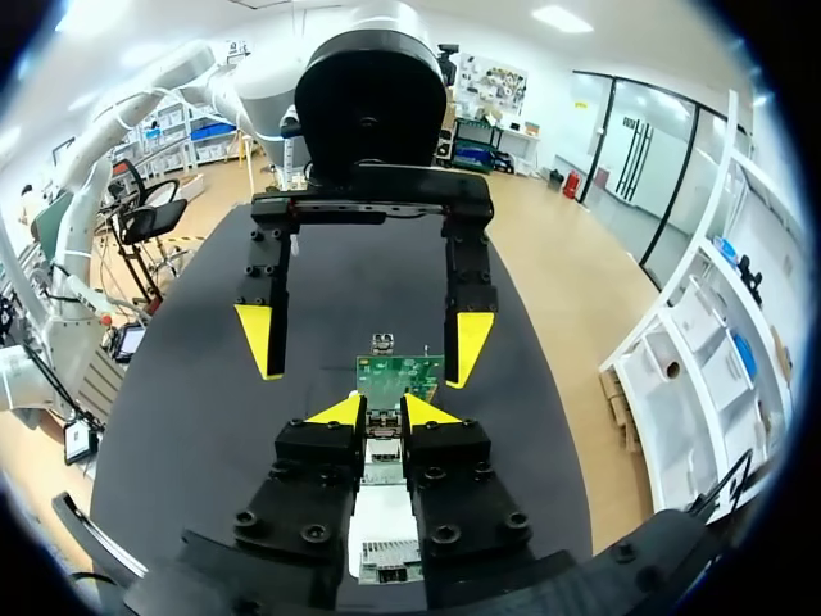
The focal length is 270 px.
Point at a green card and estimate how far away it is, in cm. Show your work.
Position in the image: (400, 377)
Endpoints: (355, 382), (438, 382)
Size in pixels = 438 - 355 = 83 px
Actual size ≈ 6.7 cm
Distance from the camera = focal length * actual size / size in pixels = 270 * 6.7 / 83 = 21.8 cm
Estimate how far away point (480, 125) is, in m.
3.094
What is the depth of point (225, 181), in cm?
273.9
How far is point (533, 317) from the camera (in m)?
1.465
